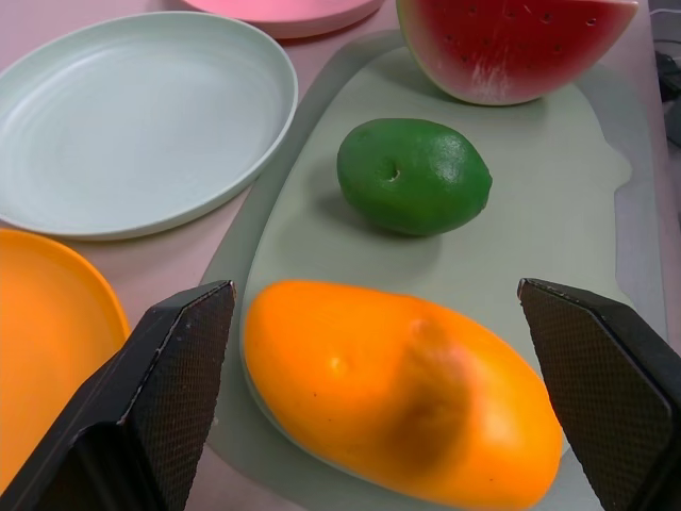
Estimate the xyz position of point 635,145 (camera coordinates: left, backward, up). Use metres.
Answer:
(-0.167, -0.234, 0.065)

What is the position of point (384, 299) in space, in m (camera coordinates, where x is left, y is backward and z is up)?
(-0.014, -0.127, -0.012)

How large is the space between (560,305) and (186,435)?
0.075m

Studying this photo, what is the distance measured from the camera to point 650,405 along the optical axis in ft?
0.197

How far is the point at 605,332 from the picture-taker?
2.74 inches

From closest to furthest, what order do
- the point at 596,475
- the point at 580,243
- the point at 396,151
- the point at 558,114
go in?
the point at 596,475 < the point at 396,151 < the point at 580,243 < the point at 558,114

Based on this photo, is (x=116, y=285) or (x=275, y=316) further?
(x=116, y=285)

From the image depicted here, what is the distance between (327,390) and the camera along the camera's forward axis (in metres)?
0.113

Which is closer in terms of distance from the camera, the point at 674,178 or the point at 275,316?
the point at 275,316

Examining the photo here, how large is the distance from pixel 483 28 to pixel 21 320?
26.5 centimetres

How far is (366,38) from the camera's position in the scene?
29.4 centimetres

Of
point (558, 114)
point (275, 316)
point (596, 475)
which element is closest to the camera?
point (596, 475)

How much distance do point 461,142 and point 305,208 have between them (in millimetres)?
81

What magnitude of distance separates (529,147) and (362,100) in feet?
0.330

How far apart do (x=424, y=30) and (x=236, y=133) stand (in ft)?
0.393

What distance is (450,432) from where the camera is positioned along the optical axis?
0.108 meters

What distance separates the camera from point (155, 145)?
0.247 meters

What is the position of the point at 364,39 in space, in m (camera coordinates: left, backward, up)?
(-0.018, -0.294, 0.155)

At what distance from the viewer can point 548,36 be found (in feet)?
0.712

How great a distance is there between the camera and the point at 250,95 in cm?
26.2

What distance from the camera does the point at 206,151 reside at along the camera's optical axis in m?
0.240

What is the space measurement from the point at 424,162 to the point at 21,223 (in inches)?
7.38

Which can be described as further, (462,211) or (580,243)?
(580,243)
